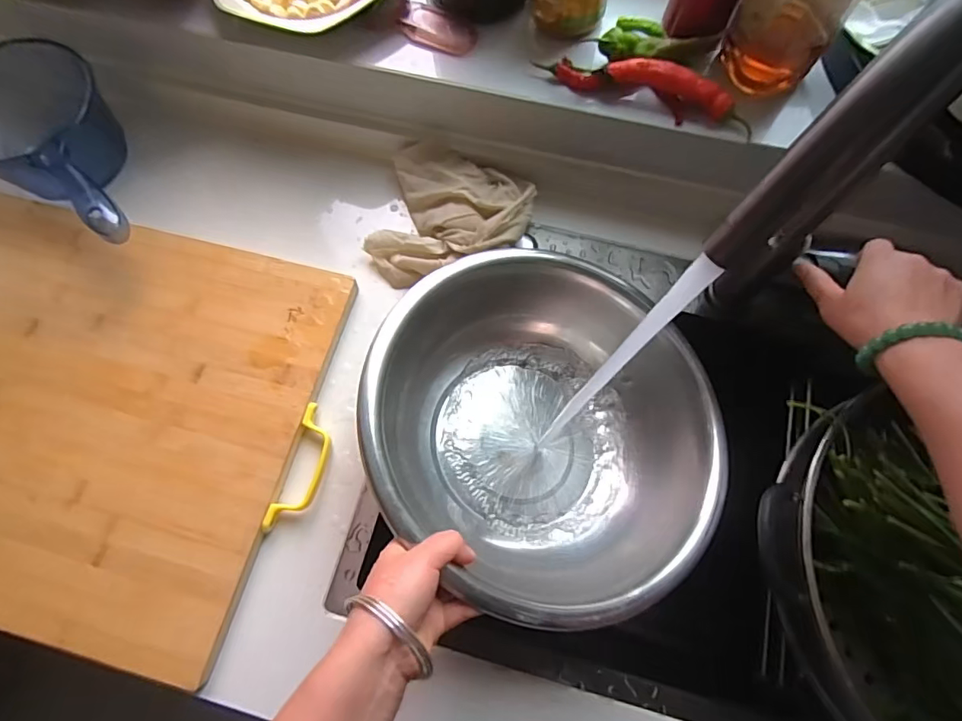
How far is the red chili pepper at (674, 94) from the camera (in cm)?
48.8
